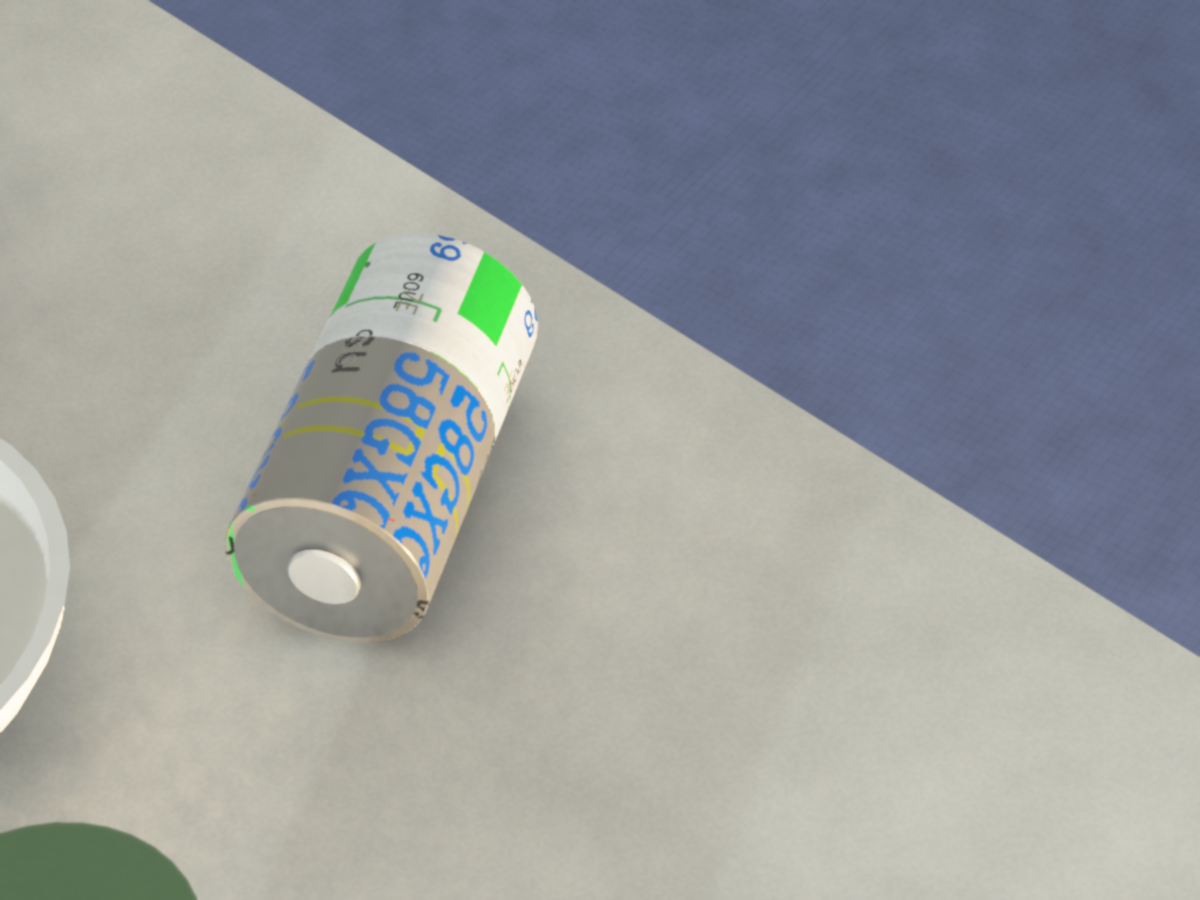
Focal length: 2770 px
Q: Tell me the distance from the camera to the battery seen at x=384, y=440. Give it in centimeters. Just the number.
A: 42.4
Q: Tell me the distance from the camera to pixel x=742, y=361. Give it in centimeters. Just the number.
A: 232.3
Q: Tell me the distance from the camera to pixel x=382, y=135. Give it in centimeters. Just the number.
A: 253.9
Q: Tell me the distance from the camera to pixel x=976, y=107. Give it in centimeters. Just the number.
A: 253.7
